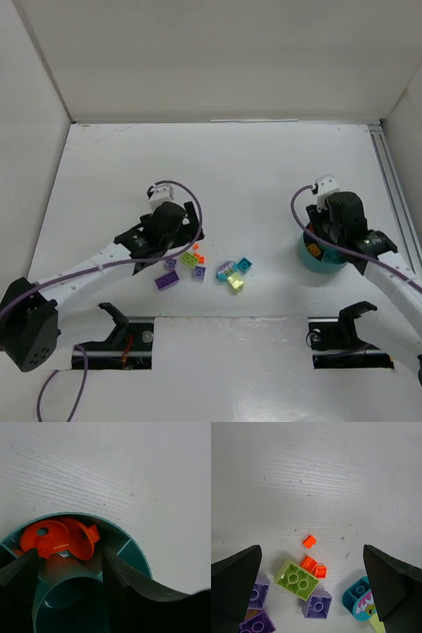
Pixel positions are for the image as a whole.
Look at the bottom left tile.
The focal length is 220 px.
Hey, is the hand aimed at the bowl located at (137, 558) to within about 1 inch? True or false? false
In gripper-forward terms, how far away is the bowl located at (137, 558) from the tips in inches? about 0.7 inches
